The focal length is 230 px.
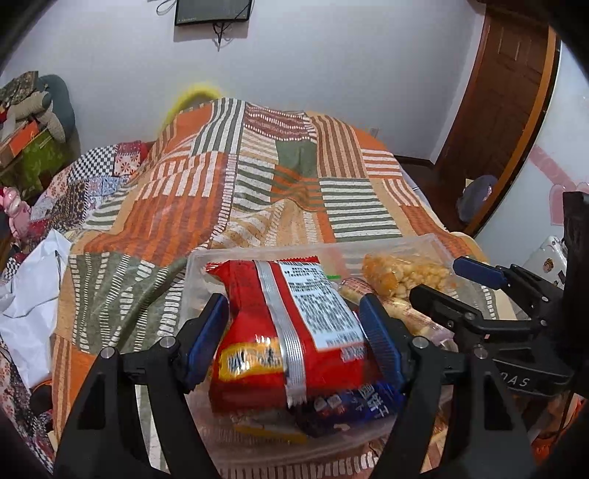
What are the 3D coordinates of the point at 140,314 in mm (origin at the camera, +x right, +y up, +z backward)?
(-154, -76, -177)

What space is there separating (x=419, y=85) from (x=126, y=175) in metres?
2.020

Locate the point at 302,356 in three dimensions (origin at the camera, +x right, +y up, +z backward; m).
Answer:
(0.003, -0.049, -0.085)

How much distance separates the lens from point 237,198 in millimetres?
378

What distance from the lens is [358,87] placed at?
4.200 ft

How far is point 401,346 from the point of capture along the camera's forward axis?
7.1 cm

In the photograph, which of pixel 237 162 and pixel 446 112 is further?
pixel 446 112

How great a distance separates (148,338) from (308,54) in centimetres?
149.9

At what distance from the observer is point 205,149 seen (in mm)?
402

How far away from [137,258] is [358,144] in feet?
1.855

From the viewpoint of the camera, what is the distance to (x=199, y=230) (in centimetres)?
30.1

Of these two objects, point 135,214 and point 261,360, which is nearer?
point 261,360

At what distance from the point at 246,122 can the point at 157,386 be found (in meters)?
0.532

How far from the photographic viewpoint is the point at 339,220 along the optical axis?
0.406 meters

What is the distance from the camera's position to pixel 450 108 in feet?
4.985

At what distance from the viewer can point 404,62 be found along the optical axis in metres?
1.142

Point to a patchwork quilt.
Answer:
(258, 206)

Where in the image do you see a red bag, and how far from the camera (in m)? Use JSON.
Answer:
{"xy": [291, 324], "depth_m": 0.100}

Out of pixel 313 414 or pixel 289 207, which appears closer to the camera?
pixel 313 414
